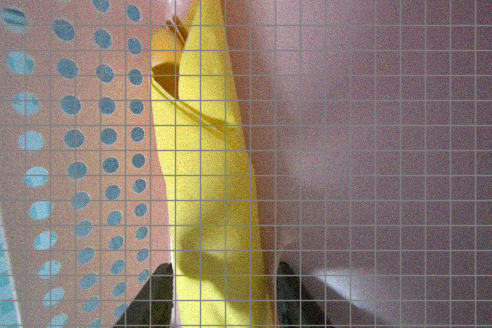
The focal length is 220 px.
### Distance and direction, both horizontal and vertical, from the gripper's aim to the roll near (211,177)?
4 millimetres to the left, then 42 millimetres up

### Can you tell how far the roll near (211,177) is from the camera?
85 millimetres

